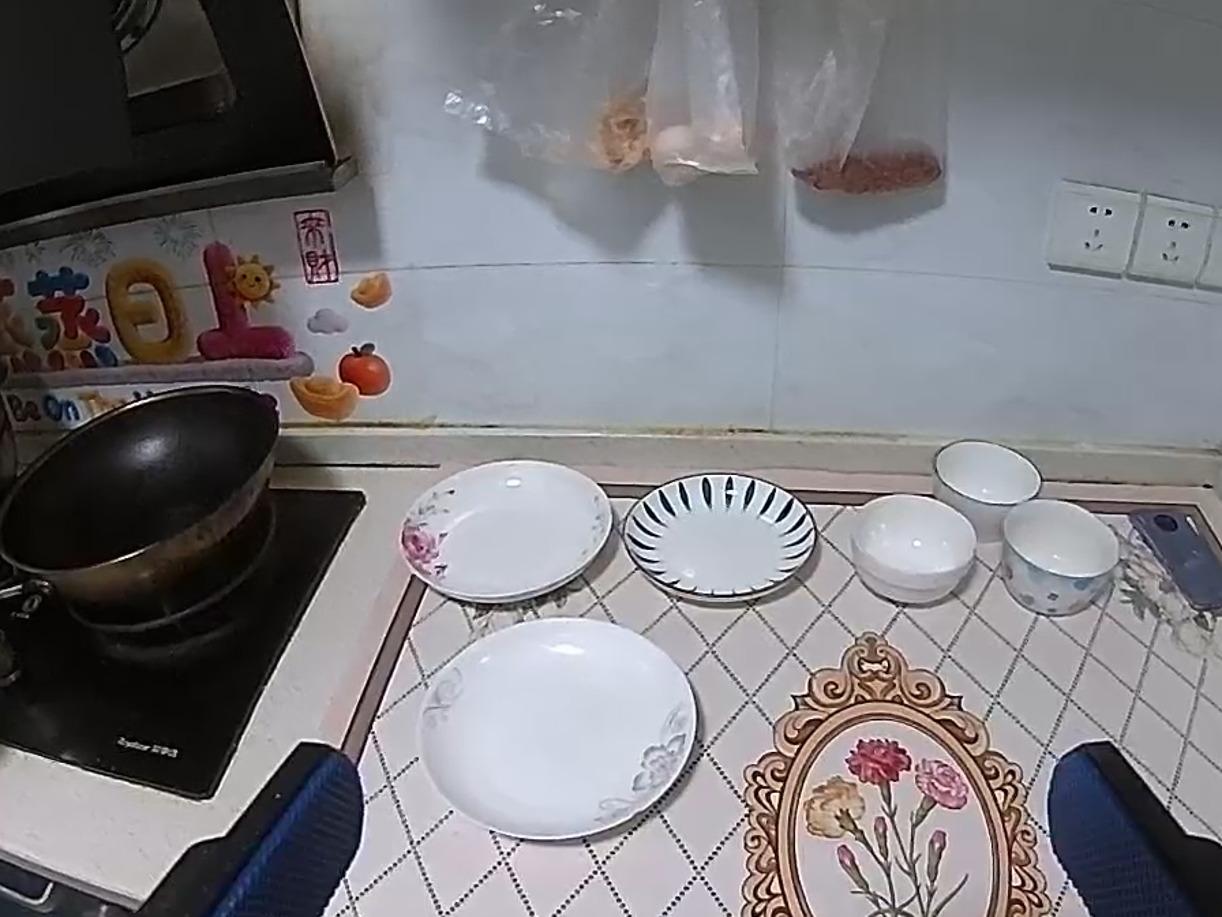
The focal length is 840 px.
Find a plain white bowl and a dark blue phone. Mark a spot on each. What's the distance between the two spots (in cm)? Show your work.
Plain white bowl: pixel (913, 546), depth ≈ 76.3 cm
Dark blue phone: pixel (1185, 560), depth ≈ 78.3 cm
Difference across the image ≈ 31.6 cm
Depth difference = 78.3 - 76.3 = 2.0 cm
Straight-line distance = √(difference across the image² + depth difference²) = √(31.6² + 2.0²) = 31.7 cm
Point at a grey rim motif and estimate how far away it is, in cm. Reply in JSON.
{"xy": [663, 756], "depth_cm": 60.4}
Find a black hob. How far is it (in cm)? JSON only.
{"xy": [153, 696], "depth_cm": 62.0}
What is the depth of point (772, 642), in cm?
71.3
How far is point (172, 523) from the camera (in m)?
0.738
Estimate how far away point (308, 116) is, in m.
0.591
